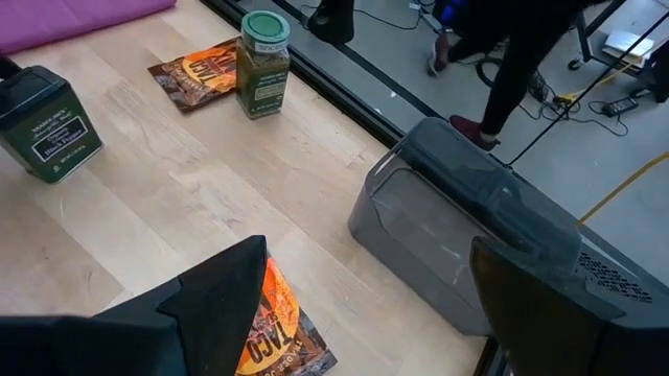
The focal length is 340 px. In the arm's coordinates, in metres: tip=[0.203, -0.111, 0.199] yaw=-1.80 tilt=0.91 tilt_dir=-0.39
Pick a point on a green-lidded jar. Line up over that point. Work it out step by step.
Green-lidded jar: pixel (263, 57)
Going straight down, the gripper lands at: (298, 334)
Error right in the image ≈ -0.055 m
Error up in the image ≈ 0.235 m
Image right, in the arm's axes = (cos(yaw), sin(yaw)) = (cos(-1.80), sin(-1.80)) = (-0.227, -0.974)
Image up, in the arm's axes = (-sin(yaw), cos(yaw)) = (0.974, -0.227)
Move = error right × image right + error up × image up = -0.055 × (-0.227, -0.974) + 0.235 × (0.974, -0.227) = (0.241, 0.000) m
Goal = tip + move = (0.203, -0.111) + (0.241, 0.000) = (0.444, -0.111) m
Length of the move = √(0.241² + 0.000²) = 0.241 m
Lined up to begin with (within 0.02 m)? 0.241 ≥ 0.02, so no
